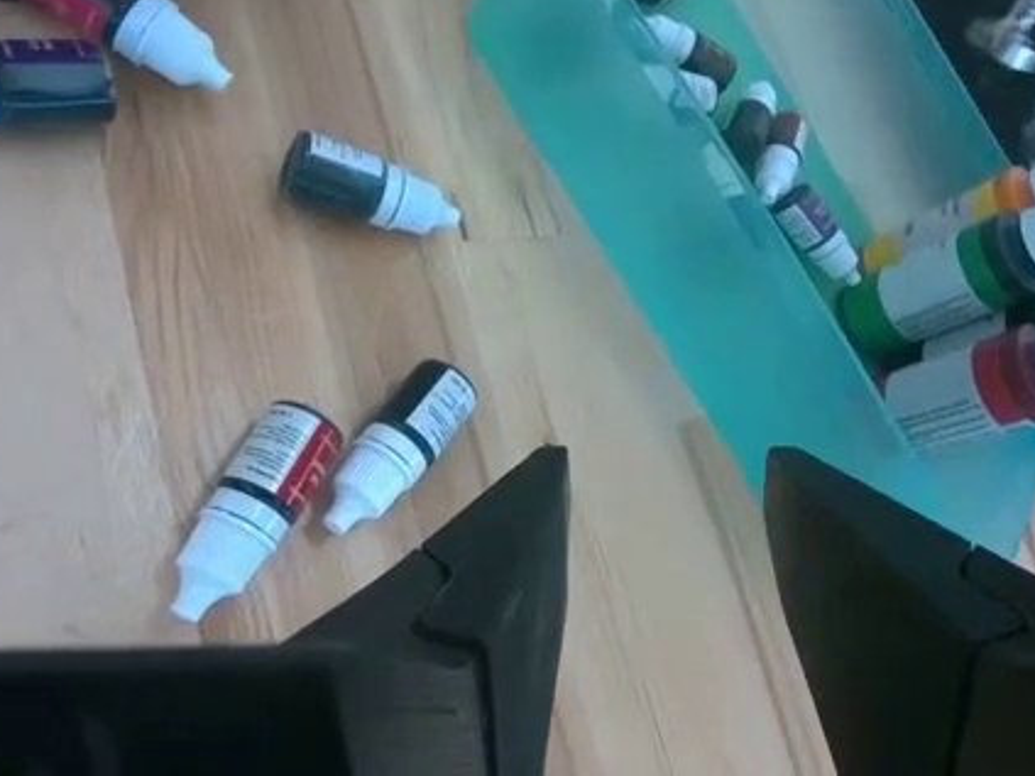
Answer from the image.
Q1. Not the length, the width: how wide is the white cap at (157, 40)?
A1. Somewhere near 15 millimetres.

Q2. The green tray at (798, 3) and the white cap at (157, 40): which one is nearer to the camera?
A2. The white cap is in front.

